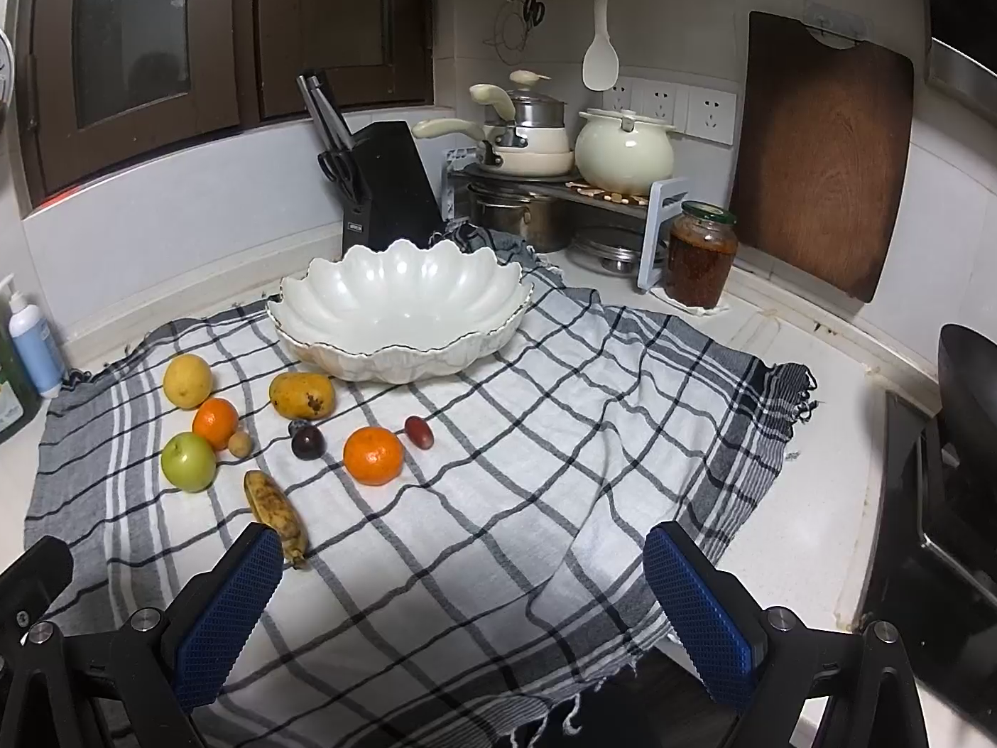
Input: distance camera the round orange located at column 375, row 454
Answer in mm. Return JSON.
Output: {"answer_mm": 313}
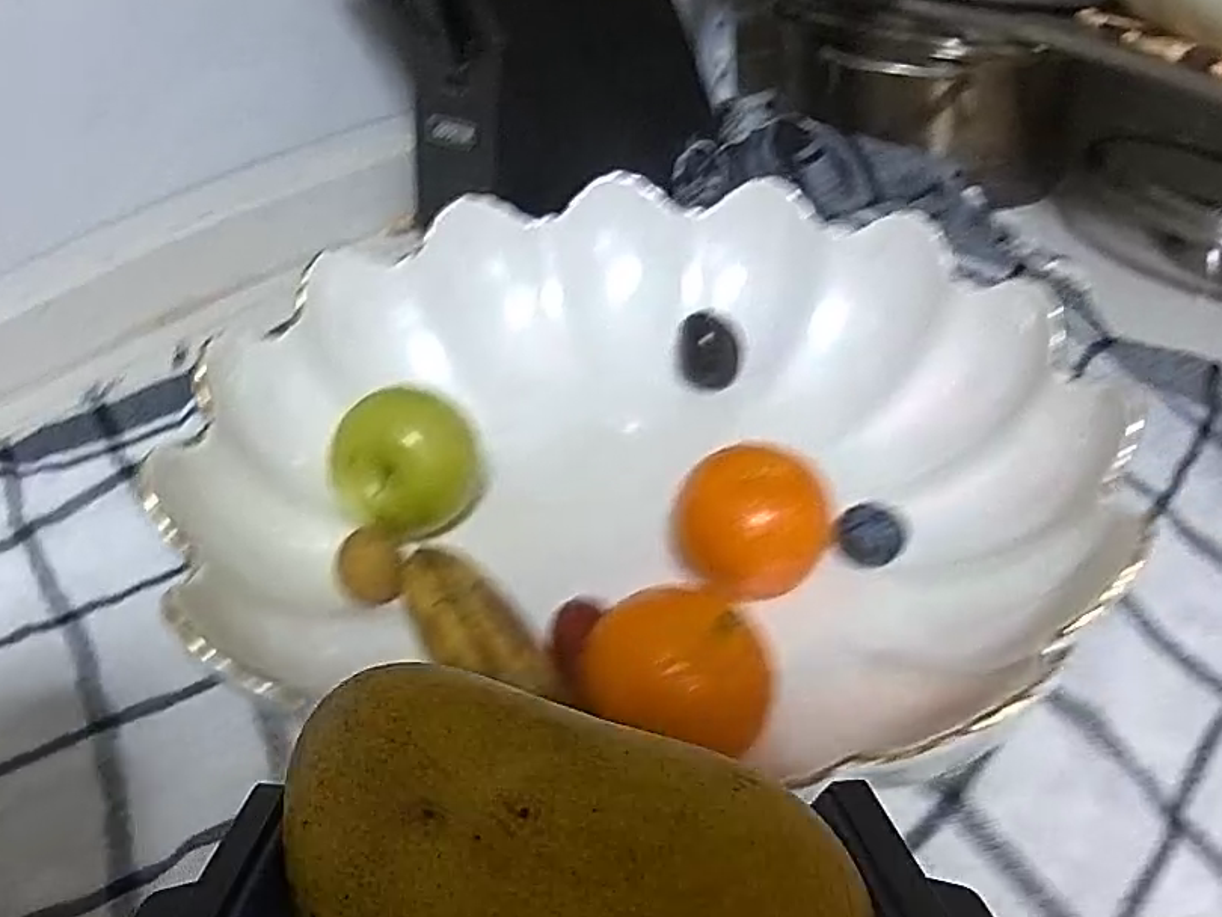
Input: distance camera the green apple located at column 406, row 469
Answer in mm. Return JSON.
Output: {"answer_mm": 282}
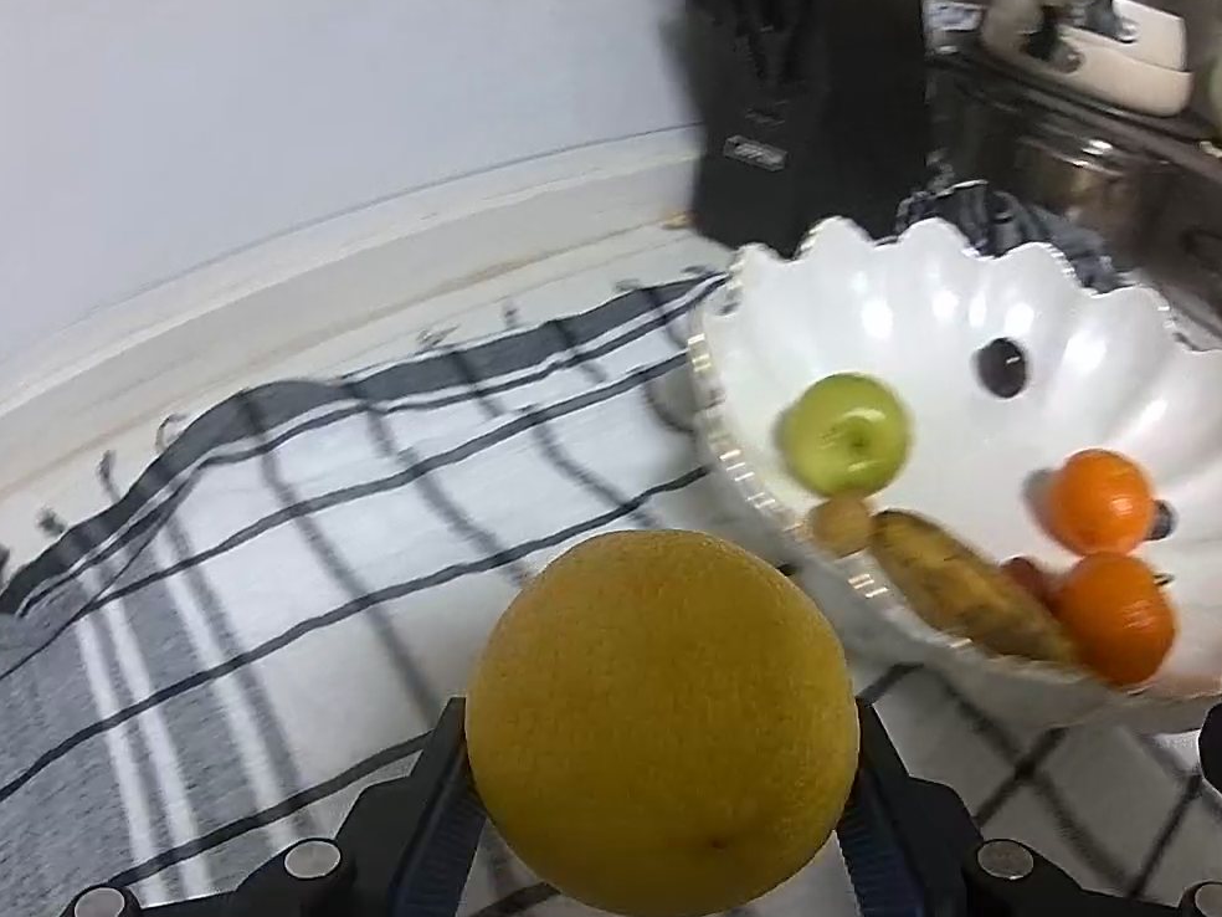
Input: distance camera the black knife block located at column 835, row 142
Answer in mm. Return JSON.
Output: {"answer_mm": 405}
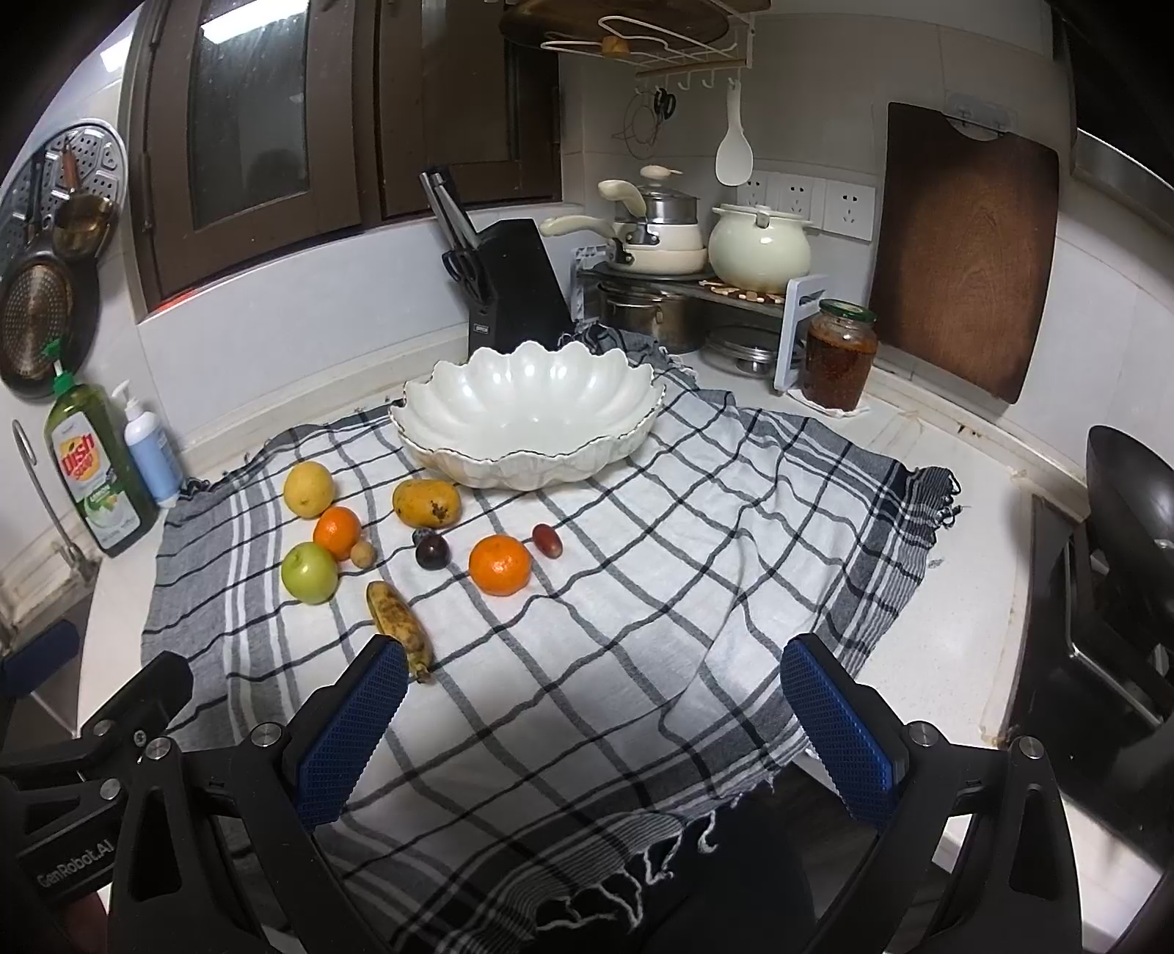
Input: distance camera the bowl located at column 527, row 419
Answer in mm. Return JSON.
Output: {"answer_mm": 532}
